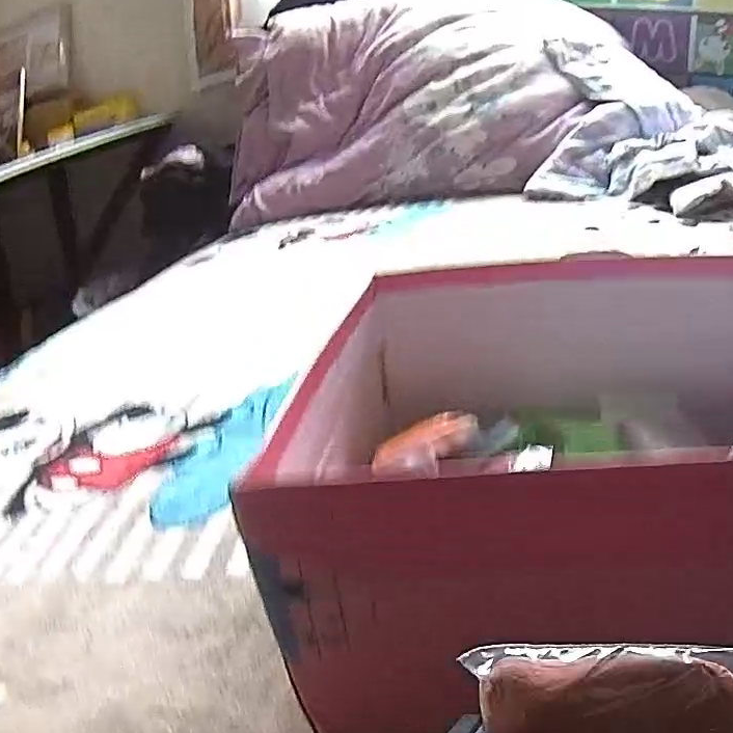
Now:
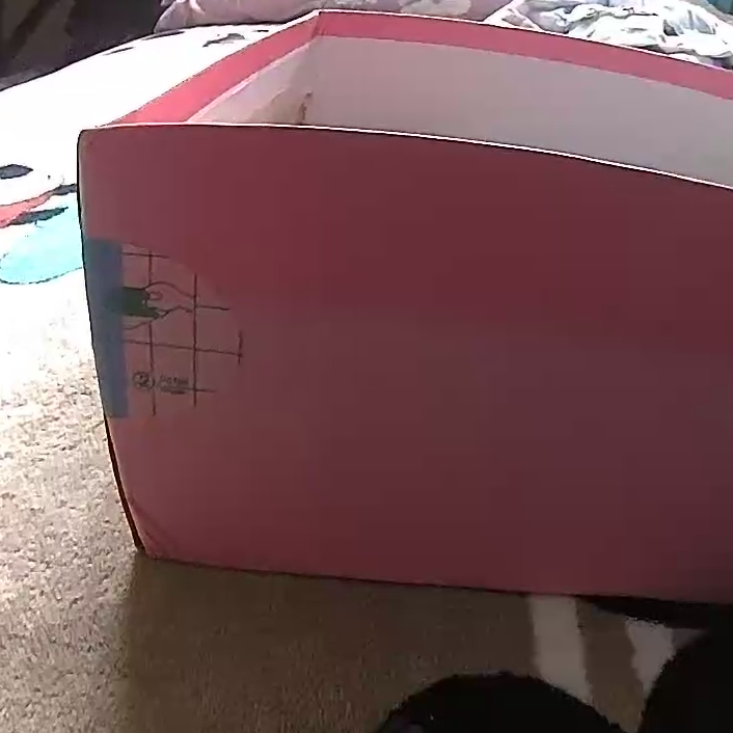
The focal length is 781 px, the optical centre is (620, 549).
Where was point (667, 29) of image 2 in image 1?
[700, 150]
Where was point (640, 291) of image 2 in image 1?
[635, 538]
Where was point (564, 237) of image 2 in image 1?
[573, 515]
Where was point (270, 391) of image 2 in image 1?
[400, 636]
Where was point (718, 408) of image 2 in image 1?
[715, 601]
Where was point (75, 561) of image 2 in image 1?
out of view
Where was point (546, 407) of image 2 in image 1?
[592, 622]
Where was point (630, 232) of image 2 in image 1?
[617, 503]
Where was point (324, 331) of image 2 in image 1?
[429, 596]
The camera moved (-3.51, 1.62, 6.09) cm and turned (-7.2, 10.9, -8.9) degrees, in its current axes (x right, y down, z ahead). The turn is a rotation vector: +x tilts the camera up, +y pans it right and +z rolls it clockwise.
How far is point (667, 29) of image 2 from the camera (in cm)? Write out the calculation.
Same point in image 1: (700, 150)
Lens distortion: too large to triangulate
Depth by eye ≈ 85.2 cm
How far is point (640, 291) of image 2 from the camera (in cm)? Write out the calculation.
Same point in image 1: (635, 538)
Lens distortion: too large to triangulate
Depth by eye ≈ 13.5 cm
